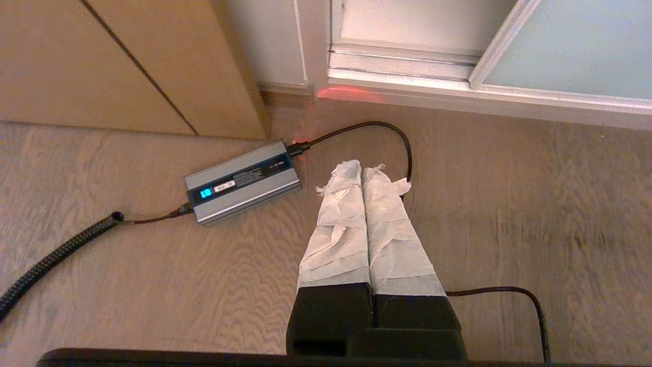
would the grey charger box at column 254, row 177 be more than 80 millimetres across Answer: Yes.
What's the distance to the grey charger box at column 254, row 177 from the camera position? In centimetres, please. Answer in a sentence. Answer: The depth of the grey charger box at column 254, row 177 is 71.1 centimetres.
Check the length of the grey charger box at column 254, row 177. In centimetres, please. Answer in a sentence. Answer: From one end to the other, the grey charger box at column 254, row 177 is roughly 22.4 centimetres.
